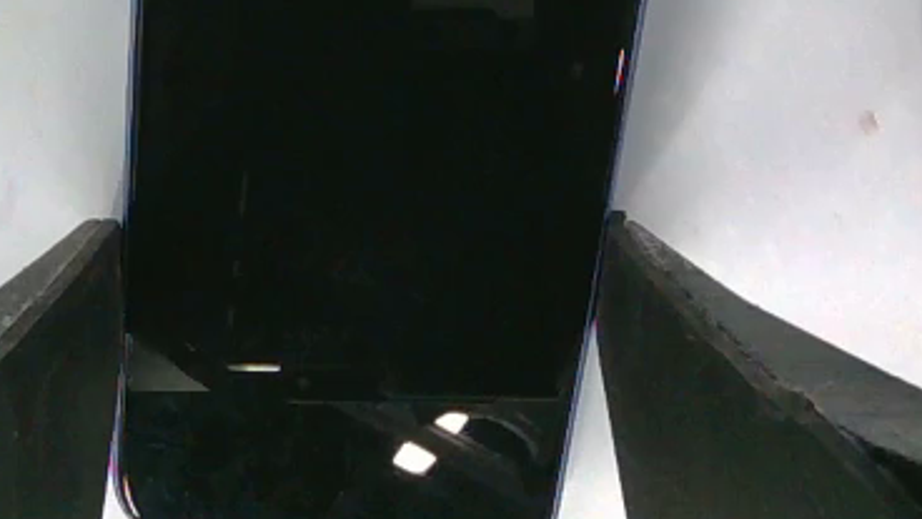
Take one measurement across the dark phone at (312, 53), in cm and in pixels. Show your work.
Physical span ~ 6.9 cm
Edge pixels: (137, 36), (625, 84)
Apparent span = sqrt((625 - 137)**2 + (84 - 36)**2) = 490 px
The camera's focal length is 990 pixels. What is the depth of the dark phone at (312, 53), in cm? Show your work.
Depth = focal length * physical span / apparent span = 990 * 6.9 / 490 = 13.9 cm
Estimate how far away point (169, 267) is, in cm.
14.5
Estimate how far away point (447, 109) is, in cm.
13.9
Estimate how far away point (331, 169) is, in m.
0.141
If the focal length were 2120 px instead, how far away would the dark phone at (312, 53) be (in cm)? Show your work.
Depth = focal length * physical span / apparent span = 2120 * 6.9 / 490 = 29.9 cm
